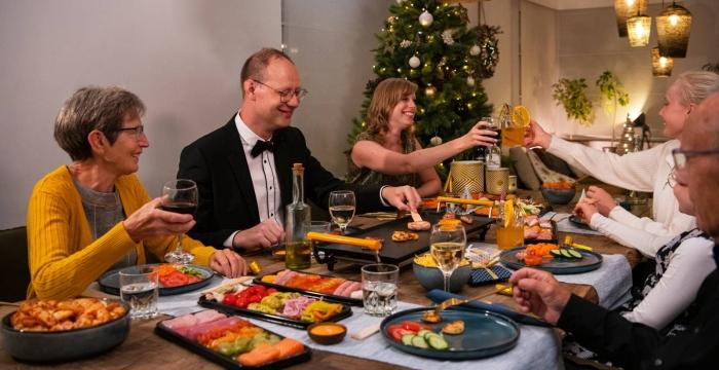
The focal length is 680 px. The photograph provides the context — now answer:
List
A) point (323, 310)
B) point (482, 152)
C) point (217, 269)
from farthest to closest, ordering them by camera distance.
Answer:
point (482, 152)
point (217, 269)
point (323, 310)

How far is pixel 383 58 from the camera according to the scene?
591 centimetres

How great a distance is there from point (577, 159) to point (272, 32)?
2.46 metres

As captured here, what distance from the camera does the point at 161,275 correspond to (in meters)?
1.99

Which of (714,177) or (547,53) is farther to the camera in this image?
(547,53)

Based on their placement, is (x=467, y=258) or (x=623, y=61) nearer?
(x=467, y=258)

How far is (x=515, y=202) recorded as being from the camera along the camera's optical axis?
2.55 meters

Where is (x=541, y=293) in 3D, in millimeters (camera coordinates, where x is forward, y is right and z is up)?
(1695, 458, -272)

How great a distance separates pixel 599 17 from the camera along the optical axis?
34.9ft

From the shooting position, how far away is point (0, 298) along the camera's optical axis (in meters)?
2.47

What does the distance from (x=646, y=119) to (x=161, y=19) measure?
8.43m

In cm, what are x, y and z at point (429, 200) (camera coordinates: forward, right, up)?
(342, 36, -8)

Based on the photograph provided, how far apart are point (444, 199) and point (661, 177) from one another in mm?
971

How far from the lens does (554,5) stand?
10.8 m

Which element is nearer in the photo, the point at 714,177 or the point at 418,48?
the point at 714,177

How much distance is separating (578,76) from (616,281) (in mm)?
9232

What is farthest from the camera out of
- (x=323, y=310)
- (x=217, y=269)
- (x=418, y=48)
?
(x=418, y=48)

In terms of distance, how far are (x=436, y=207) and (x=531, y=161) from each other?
4688 millimetres

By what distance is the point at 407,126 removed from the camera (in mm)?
4488

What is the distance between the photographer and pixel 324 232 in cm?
234

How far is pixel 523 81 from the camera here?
9688 millimetres

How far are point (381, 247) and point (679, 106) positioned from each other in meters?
1.48

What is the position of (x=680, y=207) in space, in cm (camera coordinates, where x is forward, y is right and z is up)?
(195, 93, -6)
